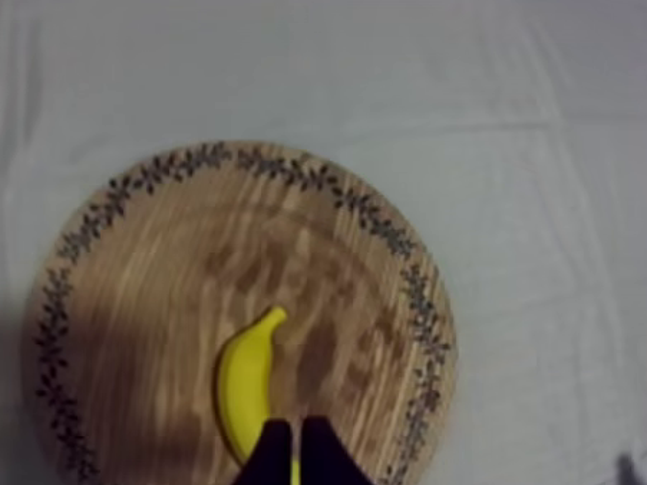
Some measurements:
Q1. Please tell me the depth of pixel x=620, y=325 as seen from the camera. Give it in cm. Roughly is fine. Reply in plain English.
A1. Pixel x=620, y=325 is at a depth of 51 centimetres.

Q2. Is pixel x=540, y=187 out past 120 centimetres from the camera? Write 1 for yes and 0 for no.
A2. 0

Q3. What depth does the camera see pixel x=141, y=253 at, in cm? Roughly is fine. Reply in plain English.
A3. The range from the camera to pixel x=141, y=253 is 43 centimetres.

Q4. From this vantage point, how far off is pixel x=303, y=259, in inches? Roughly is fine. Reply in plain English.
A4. Measured from the camera, pixel x=303, y=259 is 18 inches away.

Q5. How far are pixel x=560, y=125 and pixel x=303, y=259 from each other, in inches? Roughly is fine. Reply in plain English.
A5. The distance from pixel x=560, y=125 to pixel x=303, y=259 is 13 inches.

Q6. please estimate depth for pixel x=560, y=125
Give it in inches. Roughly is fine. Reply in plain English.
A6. The estimated depth of pixel x=560, y=125 from the camera is 22 inches.

